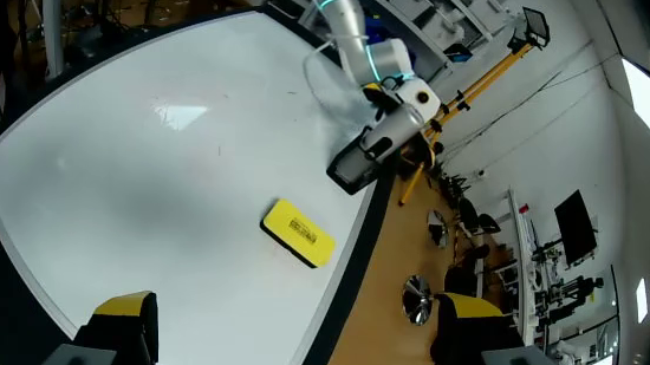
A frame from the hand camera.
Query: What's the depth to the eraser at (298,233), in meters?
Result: Depth: 0.348 m.
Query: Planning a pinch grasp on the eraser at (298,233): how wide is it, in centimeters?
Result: Maybe 5.5 cm.
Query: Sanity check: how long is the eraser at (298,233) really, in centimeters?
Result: close to 11.7 cm
